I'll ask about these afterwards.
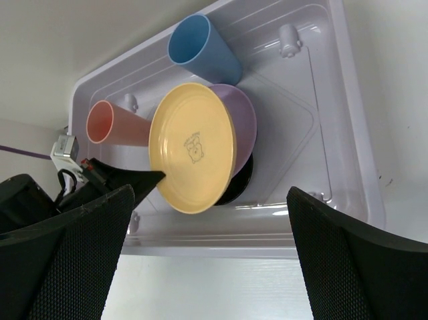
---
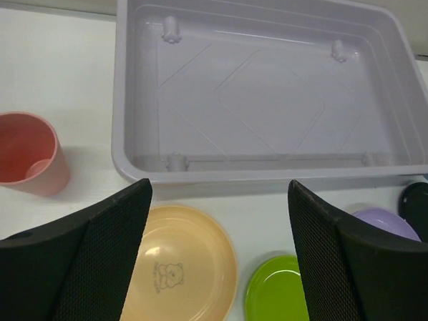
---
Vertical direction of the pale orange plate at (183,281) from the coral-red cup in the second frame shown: down
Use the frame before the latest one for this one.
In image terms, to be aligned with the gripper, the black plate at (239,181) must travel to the left.
